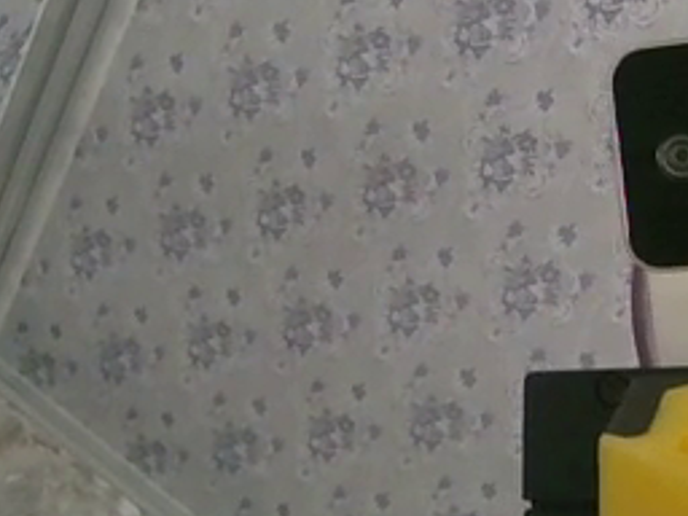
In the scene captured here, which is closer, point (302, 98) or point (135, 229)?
point (302, 98)

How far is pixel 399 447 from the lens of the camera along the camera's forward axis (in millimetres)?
772

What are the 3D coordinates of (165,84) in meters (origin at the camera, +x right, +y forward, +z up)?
(-0.124, 0.761, 0.123)

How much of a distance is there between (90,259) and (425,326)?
10.99 inches

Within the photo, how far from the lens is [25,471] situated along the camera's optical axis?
779 mm

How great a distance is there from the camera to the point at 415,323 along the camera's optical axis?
0.733 metres

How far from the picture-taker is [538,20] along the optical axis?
0.625 metres

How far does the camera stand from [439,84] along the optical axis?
0.668 meters

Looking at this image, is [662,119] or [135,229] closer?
[662,119]

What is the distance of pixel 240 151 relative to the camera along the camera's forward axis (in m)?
0.752

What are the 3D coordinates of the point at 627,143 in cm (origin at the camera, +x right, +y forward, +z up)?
(5.1, 18.6, 2.1)

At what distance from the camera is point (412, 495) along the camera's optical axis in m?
0.781

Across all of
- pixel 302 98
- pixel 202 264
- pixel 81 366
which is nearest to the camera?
pixel 302 98

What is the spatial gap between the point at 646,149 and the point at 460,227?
50.9 centimetres

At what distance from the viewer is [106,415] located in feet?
2.922

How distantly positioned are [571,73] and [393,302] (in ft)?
0.676

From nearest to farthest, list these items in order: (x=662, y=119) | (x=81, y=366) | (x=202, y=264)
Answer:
(x=662, y=119) → (x=202, y=264) → (x=81, y=366)

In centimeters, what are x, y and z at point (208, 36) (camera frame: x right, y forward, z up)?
(-9.1, 73.4, 15.2)

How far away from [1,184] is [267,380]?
246mm

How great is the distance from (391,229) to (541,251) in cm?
10.6

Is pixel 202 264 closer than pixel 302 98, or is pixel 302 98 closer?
pixel 302 98

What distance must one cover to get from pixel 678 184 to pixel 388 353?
57.3 cm

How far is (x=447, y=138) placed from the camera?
67.8 centimetres
